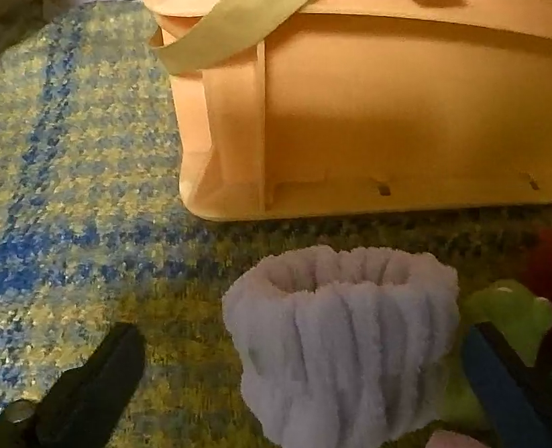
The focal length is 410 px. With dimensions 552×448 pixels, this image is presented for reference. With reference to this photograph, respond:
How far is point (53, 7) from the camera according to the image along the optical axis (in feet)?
1.076

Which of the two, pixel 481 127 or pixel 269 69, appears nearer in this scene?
pixel 269 69

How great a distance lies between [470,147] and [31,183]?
0.244 meters

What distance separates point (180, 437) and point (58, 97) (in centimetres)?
23.8

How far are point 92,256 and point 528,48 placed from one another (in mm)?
217

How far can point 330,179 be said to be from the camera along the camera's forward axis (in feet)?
0.650

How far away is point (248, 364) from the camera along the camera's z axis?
0.114m

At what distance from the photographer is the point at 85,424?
0.072m

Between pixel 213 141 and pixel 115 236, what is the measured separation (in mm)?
72

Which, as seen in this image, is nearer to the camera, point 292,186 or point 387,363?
point 387,363

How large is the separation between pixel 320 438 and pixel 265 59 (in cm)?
12.4

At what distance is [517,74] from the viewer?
0.144m

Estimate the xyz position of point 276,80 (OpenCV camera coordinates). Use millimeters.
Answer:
(0, -54, 148)

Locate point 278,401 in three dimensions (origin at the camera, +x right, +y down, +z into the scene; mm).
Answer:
(0, 49, 106)

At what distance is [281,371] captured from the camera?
0.103m

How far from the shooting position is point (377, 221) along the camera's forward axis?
202mm

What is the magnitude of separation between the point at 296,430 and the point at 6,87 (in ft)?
1.025

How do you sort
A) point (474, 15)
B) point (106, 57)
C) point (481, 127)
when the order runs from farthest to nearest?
point (106, 57) > point (481, 127) > point (474, 15)

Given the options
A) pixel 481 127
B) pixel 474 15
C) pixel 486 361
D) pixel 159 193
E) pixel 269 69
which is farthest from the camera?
pixel 159 193

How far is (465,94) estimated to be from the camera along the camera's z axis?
0.508 ft

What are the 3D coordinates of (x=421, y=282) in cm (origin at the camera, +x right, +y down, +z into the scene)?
(4.0, 1.7, 10.9)

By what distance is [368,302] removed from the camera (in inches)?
3.92
